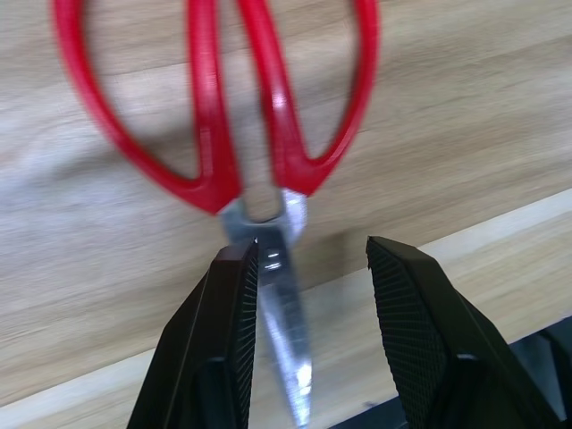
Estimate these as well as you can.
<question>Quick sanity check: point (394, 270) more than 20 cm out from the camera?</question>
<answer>no</answer>
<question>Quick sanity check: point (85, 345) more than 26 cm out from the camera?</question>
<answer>no</answer>
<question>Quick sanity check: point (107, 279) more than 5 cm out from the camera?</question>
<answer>yes</answer>
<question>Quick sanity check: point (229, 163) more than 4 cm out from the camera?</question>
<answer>yes</answer>
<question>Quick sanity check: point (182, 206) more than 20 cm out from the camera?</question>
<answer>no</answer>
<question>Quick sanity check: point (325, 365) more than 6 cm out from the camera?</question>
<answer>yes</answer>
